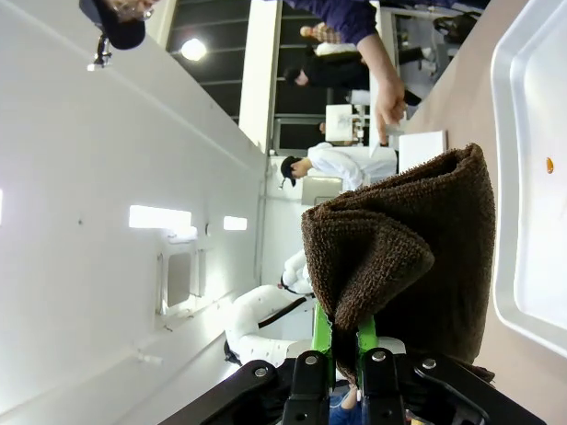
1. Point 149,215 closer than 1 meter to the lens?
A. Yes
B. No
B
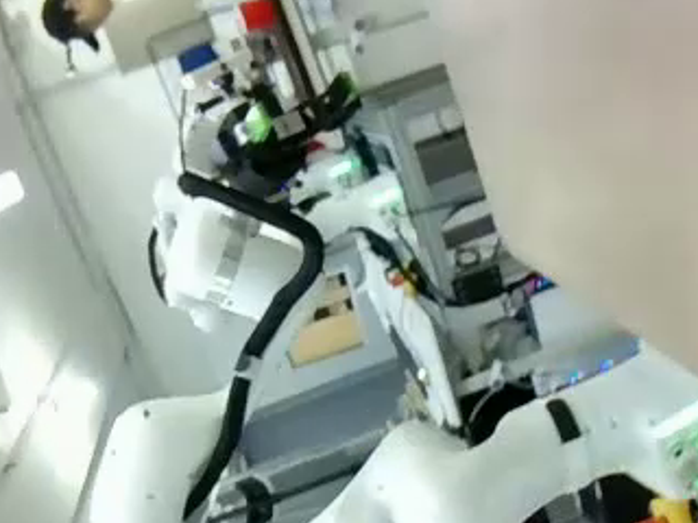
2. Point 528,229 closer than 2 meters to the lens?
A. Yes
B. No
A
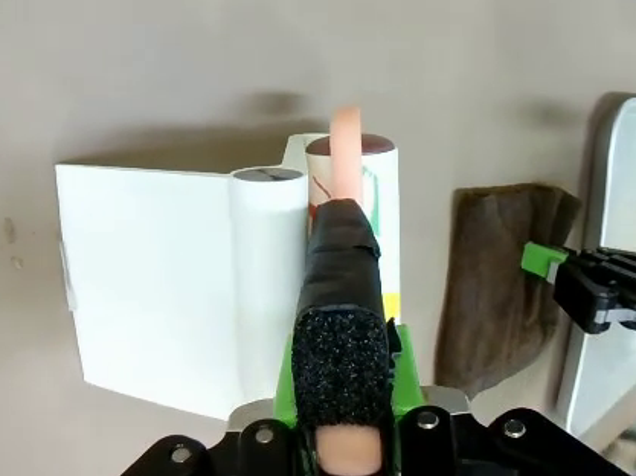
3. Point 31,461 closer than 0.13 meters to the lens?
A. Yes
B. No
B
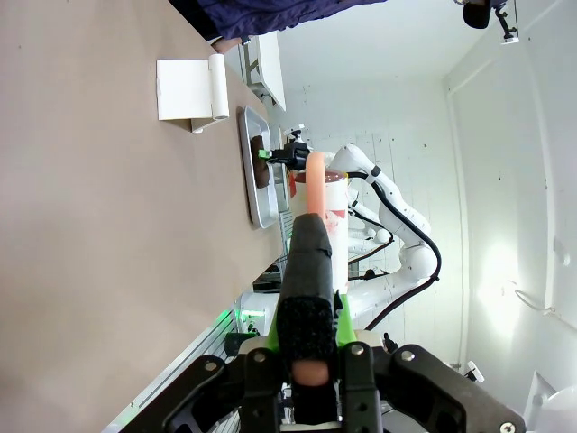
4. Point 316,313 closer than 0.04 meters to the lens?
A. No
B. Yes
A
